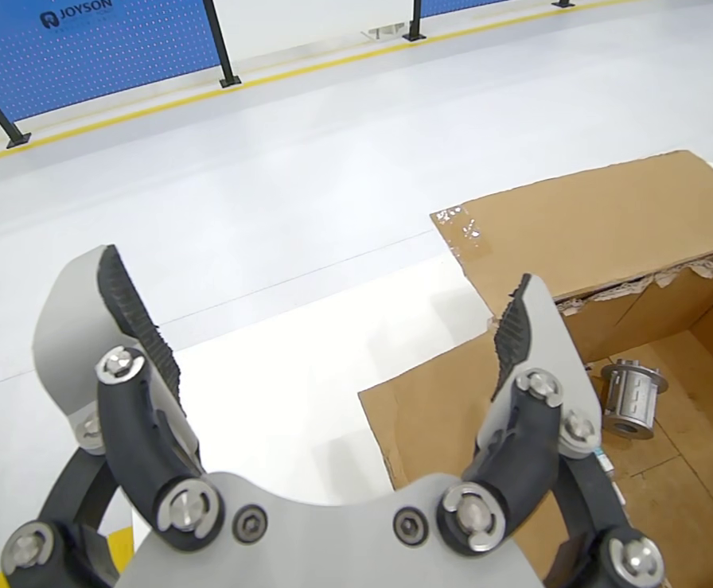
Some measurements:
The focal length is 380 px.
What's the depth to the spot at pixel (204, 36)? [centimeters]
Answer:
222
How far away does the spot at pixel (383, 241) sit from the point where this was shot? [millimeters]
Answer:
1527
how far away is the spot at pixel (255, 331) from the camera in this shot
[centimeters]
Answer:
48
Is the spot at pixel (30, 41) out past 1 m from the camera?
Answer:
yes
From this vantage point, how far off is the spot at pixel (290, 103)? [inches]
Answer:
88
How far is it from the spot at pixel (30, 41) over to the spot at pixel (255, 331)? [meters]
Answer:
2.71
